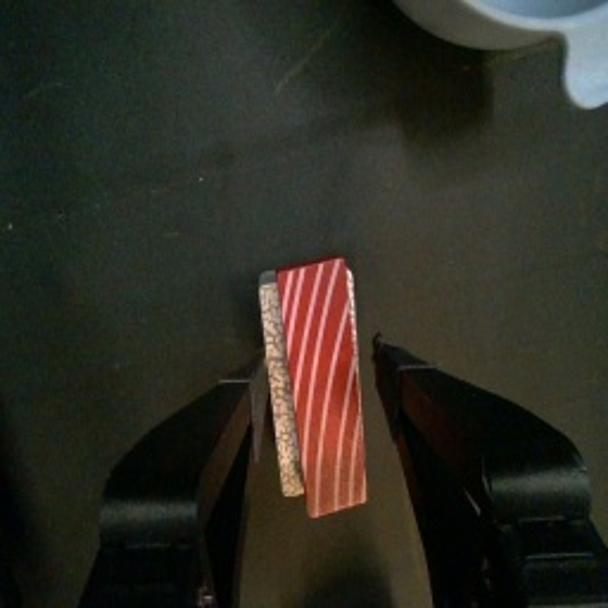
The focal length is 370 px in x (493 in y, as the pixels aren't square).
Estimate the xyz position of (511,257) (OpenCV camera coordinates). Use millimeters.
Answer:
(93, -17, 167)

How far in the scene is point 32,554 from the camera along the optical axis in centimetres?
17.2

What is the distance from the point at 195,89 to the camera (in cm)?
14.8

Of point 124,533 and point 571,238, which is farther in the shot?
point 571,238

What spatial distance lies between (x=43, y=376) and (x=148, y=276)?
57 mm

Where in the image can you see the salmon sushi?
(324, 383)

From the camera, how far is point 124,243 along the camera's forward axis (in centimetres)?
15.5

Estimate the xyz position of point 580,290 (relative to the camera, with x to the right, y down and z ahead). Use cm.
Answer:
(12.8, -0.6, 17.2)

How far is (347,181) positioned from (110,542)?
0.127m

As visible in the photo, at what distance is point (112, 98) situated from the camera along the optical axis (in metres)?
0.147

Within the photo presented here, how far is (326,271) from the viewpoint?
0.438 ft

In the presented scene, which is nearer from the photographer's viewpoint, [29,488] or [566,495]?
[566,495]

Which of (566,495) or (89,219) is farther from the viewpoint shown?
(89,219)

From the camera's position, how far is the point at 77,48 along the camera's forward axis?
0.143 m

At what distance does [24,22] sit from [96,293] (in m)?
0.080

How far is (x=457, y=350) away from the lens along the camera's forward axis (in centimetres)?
17.2

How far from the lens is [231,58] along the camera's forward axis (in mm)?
148

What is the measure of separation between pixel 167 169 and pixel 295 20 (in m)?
0.069
